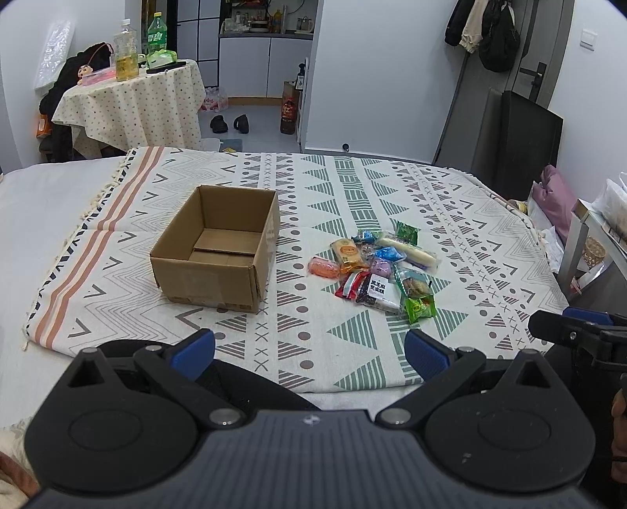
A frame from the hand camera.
The patterned blanket at <352, 195> — depth?
722 mm.
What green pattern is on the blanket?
Triangles and stripes
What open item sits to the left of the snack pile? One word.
Box
Am I right that the surface at <502, 345> is closer to the camera than the surface at <465, 97>, or not? Write 1 for yes and 0 for no.
1
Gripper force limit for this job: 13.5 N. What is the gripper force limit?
The gripper force limit is 13.5 N.
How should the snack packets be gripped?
Gently, without crushing them
